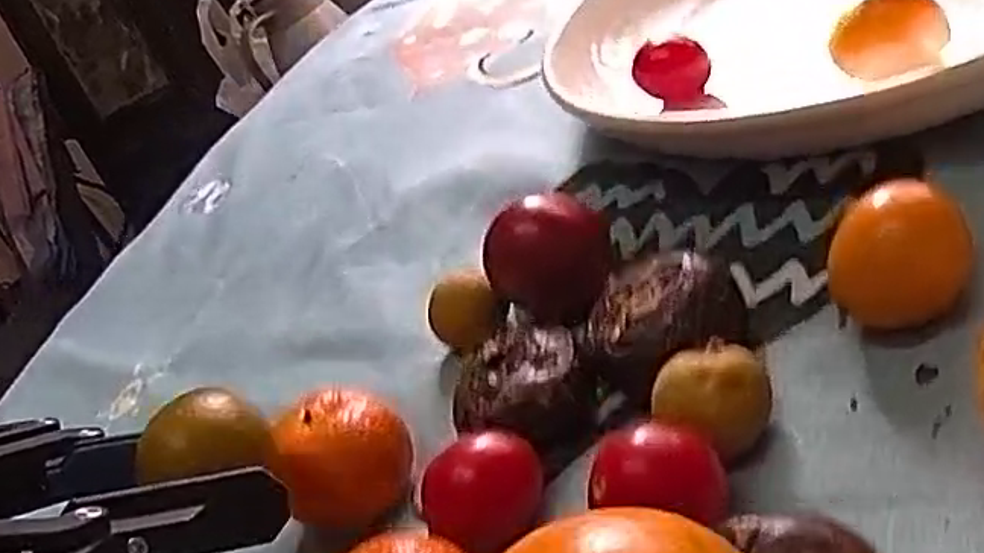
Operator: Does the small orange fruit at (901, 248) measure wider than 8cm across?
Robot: no
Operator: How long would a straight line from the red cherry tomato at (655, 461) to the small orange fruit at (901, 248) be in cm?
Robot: Roughly 7.9cm.
